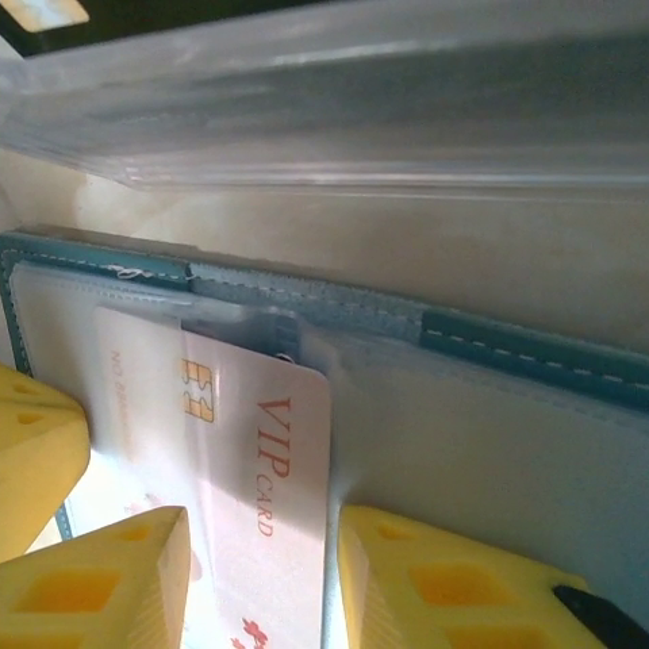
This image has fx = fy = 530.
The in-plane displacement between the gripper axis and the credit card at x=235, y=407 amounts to 0.2 inches to the left and 0.7 inches up.
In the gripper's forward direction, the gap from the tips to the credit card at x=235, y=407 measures 0.5 inches.
